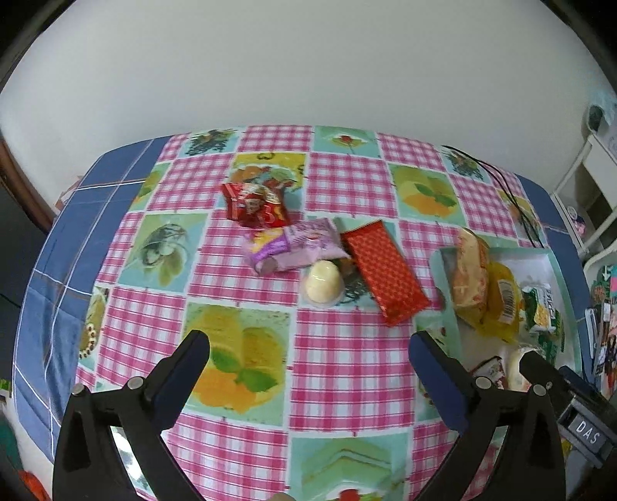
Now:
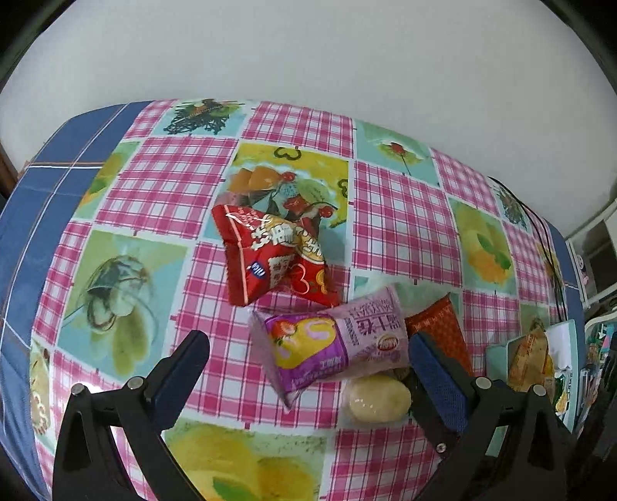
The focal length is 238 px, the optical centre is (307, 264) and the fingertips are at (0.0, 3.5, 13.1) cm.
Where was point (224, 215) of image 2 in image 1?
[225, 187]
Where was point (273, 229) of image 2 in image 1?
[248, 188]
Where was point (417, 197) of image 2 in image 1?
[358, 166]
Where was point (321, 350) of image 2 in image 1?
[273, 239]
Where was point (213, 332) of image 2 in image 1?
[222, 253]
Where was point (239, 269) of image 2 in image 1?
[232, 211]
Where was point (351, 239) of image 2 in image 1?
[304, 196]
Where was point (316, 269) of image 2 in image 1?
[275, 206]
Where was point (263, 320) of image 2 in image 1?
[247, 237]
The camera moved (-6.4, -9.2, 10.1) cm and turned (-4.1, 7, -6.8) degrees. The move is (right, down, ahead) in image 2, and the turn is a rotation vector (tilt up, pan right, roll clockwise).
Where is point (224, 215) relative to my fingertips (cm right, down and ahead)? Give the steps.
Match in image 1: (225, 187)
Lens distortion: too large to triangulate
Depth ~ 14.2 cm
Right of the camera ~ -5.3 cm
Down from the camera ~ -3.2 cm
From the fingertips = (right, down, depth) - fingertips = (-5.3, -3.2, 14.2) - (0.0, 3.5, 13.1) = (-5.3, -6.7, 1.1) cm
Between the fingers? no
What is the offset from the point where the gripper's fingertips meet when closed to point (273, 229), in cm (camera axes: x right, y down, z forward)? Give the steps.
Match in image 1: (248, 188)
Lens distortion: too large to triangulate
Depth ~ 13.6 cm
Right of the camera = (x - centre x) * depth / focal length = (273 - 307) * 13.6 / 238 = -1.9 cm
Down from the camera = (y - centre y) * depth / focal length = (229 - 264) * 13.6 / 238 = -2.0 cm
From the fingertips = (right, down, depth) - fingertips = (-1.9, -2.0, 13.6) - (0.0, 3.5, 13.1) = (-1.9, -5.5, 0.5) cm
Between the fingers? no
